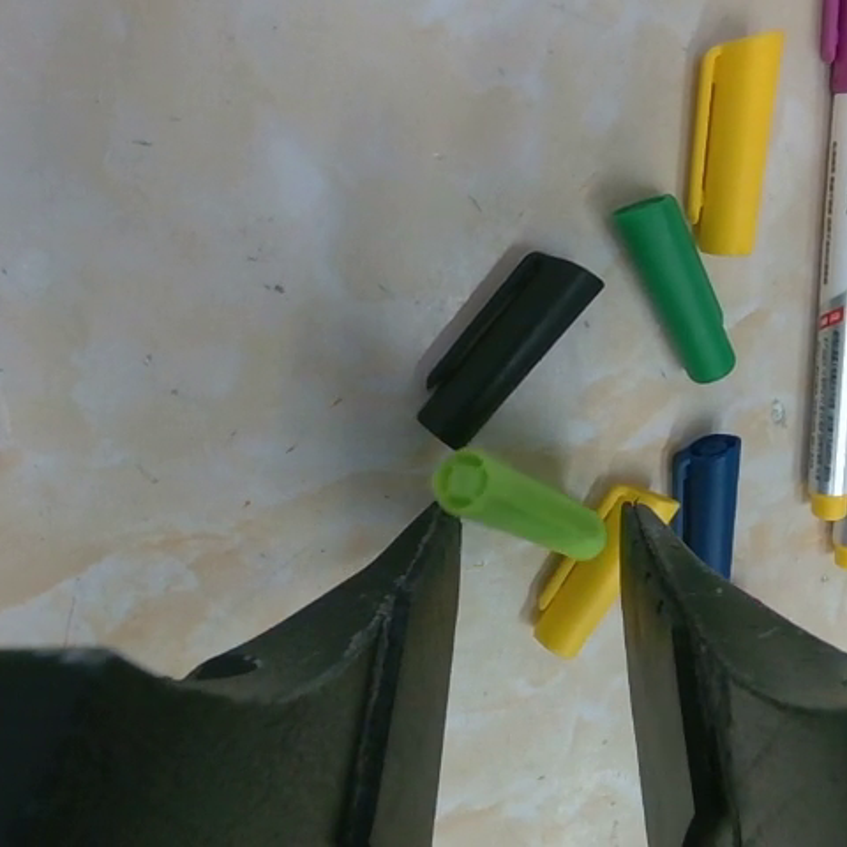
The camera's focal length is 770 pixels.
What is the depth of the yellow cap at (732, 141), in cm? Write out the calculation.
Actual size ≈ 1.4 cm
Edge pixels: (694, 136), (768, 146)
Size in the image = √((768 - 694)² + (146 - 136)²) = 75 px
Distance from the camera = focal length × actual size / size in the image = 770 × 1.4 / 75 = 14.4 cm
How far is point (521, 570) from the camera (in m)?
0.166
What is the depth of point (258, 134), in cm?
11.9
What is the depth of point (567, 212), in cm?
14.6
